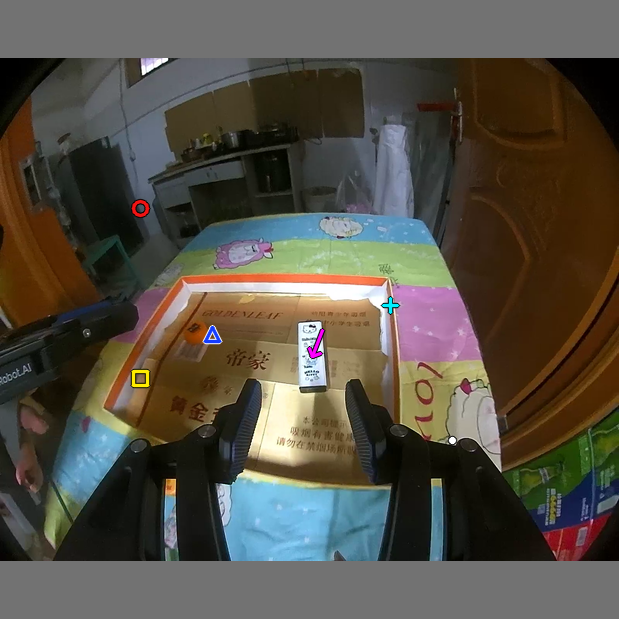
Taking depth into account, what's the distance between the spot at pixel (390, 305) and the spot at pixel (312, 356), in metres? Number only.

0.103

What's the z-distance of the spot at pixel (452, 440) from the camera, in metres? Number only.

0.168

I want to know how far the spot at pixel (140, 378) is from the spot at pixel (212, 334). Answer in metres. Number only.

0.114

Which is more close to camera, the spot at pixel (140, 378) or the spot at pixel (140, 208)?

spot at pixel (140, 378)

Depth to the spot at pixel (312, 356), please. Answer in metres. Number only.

0.230

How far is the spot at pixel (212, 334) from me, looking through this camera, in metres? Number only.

0.279

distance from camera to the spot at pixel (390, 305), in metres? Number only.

0.253

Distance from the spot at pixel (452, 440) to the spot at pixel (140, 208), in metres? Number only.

3.167

